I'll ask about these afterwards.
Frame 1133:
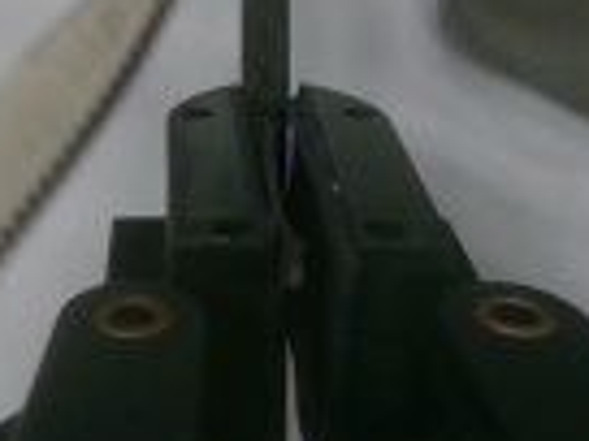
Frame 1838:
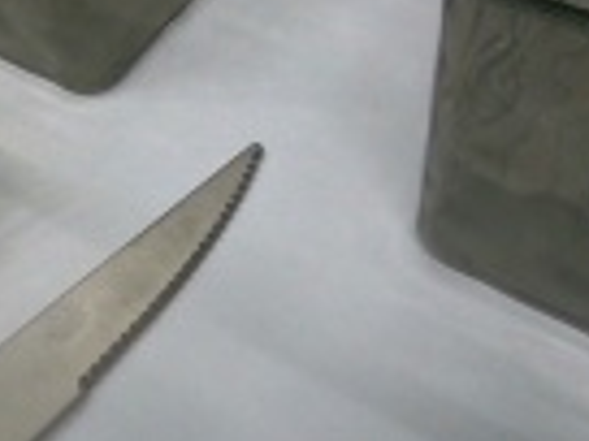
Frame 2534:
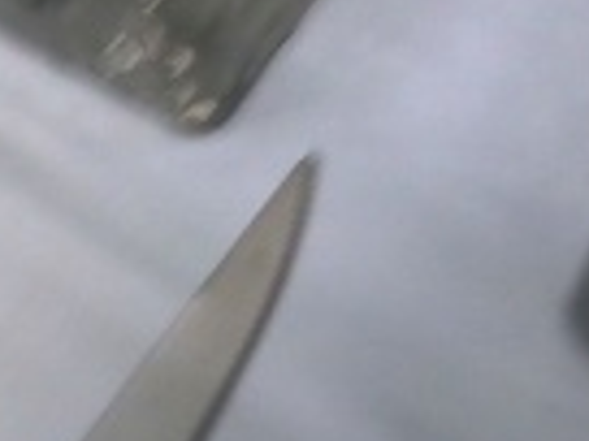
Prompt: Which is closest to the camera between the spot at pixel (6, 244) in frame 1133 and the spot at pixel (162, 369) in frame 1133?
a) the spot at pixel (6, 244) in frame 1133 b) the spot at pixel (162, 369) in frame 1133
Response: b

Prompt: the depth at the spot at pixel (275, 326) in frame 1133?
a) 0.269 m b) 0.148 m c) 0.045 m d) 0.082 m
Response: d

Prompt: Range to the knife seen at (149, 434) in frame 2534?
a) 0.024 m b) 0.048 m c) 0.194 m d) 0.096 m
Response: c

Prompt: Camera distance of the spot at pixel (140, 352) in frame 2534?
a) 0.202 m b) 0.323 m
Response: a

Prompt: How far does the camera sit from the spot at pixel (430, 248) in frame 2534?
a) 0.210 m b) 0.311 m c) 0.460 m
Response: a

